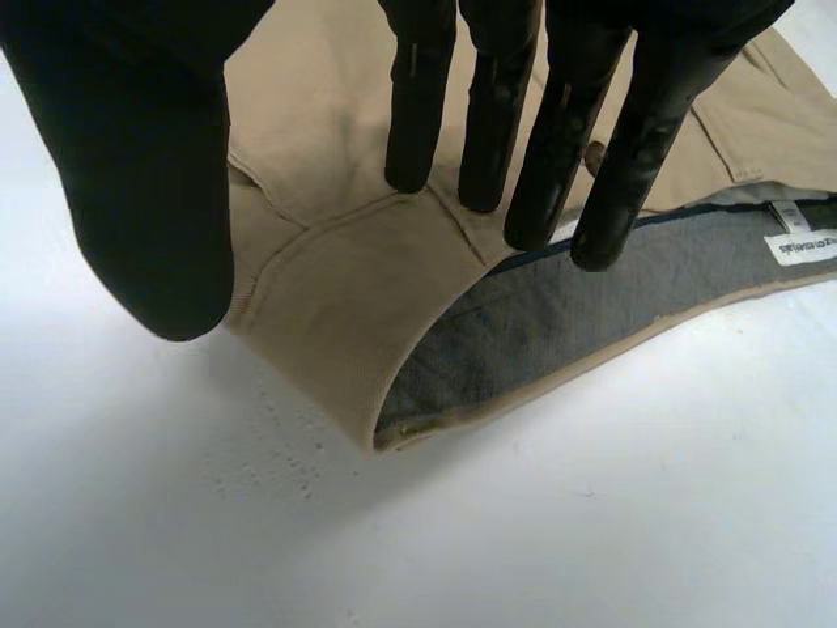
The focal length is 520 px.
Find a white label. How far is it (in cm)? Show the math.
Position in the image: (786, 209)
Opposite edges: (780, 202), (800, 232)
Apparent size = √((800 - 780)² + (232 - 202)²) = 36 px
Physical size ≈ 1.8 cm
Distance = focal length · physical size / apparent size = 520 · 1.8 / 36 = 26.0 cm
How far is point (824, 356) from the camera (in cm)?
22.1
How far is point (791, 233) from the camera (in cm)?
25.5
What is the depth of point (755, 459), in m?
0.183
